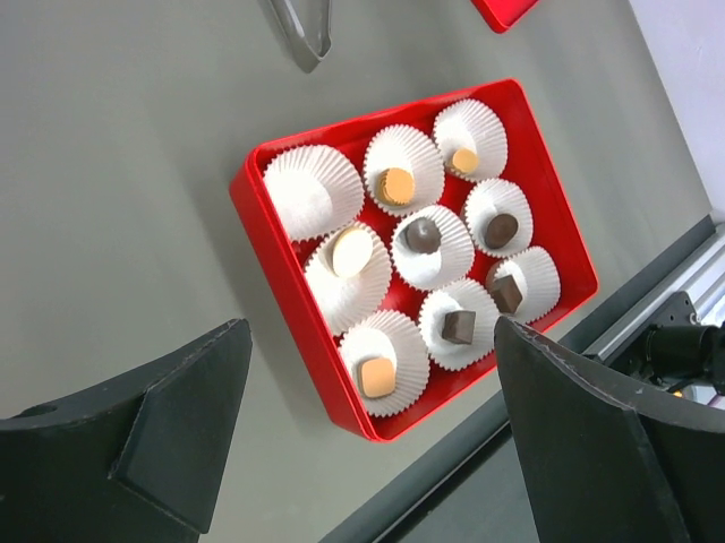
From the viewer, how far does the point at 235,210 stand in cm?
30.8

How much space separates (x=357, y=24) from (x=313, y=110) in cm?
9.7

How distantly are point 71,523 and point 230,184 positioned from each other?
0.843 ft

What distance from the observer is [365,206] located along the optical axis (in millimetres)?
347

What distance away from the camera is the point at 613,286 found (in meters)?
0.489

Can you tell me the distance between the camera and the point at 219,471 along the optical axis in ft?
0.394

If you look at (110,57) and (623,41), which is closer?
(110,57)

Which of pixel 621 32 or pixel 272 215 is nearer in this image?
pixel 272 215

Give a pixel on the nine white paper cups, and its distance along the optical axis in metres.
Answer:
(312, 190), 0.319 metres

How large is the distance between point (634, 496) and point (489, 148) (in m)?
0.369

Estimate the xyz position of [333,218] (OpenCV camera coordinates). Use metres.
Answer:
(-0.025, -0.039, 0.321)

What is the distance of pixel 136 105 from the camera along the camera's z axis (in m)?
0.287

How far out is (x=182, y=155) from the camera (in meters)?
0.296

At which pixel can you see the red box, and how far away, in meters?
[292,266], 0.264 meters

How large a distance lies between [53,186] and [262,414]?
19.1 centimetres

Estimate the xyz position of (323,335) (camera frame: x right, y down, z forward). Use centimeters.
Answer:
(-2.7, 3.8, 27.0)

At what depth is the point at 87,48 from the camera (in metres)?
0.278

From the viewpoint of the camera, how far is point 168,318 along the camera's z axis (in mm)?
279

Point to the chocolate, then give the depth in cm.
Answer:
[423,235], 35.3 cm

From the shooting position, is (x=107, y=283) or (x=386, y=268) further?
(x=386, y=268)
